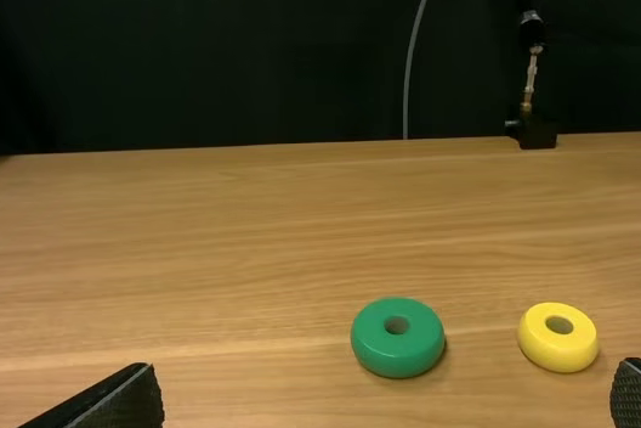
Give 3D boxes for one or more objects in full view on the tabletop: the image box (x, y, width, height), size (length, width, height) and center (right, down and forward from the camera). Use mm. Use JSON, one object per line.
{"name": "yellow ring", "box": [517, 303, 82, 70], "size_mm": [44, 40, 20], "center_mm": [143, 79, 277]}
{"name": "green ring", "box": [351, 298, 95, 80], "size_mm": [54, 52, 20], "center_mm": [46, 79, 289]}

